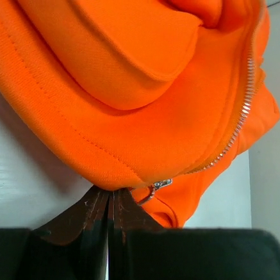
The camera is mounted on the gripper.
The axial distance from the jaws to the light zipper strip near [248, 96] is 0.047 metres.
For alignment with the light zipper strip near [248, 96], the direction of travel is right.
